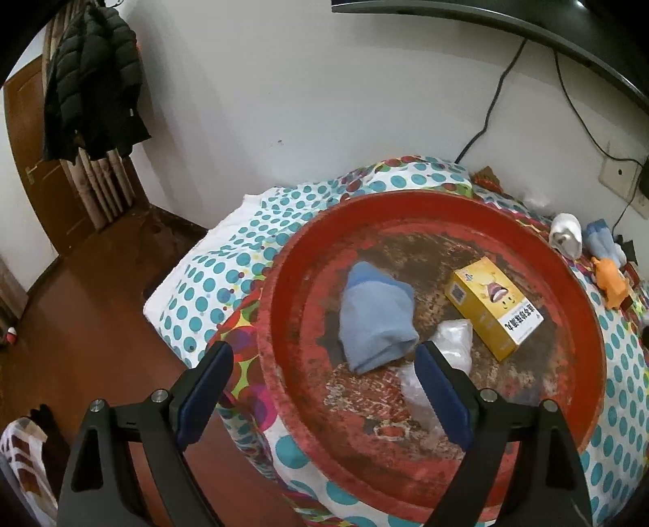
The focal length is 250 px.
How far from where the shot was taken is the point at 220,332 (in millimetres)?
204

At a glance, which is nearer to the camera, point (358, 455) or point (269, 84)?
point (358, 455)

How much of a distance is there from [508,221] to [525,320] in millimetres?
153

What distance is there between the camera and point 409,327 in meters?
0.151

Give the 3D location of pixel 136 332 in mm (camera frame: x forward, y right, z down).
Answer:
(954, -921, 283)

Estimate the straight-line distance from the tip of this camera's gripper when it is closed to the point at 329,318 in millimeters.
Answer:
77

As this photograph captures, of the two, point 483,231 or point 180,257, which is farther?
point 180,257

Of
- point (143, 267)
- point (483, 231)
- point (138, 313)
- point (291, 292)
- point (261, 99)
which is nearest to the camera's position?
point (291, 292)

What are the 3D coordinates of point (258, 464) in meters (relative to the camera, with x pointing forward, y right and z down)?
(0.344, -0.117, 0.342)

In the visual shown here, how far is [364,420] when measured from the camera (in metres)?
0.146

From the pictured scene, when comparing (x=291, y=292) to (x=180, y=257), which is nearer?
(x=291, y=292)

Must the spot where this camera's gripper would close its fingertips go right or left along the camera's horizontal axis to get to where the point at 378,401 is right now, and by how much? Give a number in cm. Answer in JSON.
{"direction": "right", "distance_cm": 3.8}

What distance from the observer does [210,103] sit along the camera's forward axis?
62.9 cm

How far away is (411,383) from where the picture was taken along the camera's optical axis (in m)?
0.128

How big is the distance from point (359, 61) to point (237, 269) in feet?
1.532

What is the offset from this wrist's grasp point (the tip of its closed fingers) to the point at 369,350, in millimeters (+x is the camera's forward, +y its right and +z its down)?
(26, 30, 14)

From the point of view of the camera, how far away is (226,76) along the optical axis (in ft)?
1.720

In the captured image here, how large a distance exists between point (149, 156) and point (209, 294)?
55.25 inches

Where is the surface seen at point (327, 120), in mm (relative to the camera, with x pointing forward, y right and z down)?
(493, 11, -353)

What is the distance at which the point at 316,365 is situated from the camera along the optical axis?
0.584 ft

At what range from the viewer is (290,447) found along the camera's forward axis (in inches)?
5.33

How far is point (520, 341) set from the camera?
141 millimetres

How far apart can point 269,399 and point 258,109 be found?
0.694 meters

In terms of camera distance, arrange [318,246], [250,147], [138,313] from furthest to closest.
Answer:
1. [138,313]
2. [250,147]
3. [318,246]

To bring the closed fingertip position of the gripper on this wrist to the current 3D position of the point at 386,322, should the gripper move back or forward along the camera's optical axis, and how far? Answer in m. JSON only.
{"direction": "forward", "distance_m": 0.024}

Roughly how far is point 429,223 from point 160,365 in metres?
1.087

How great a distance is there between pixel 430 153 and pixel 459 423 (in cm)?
49.1
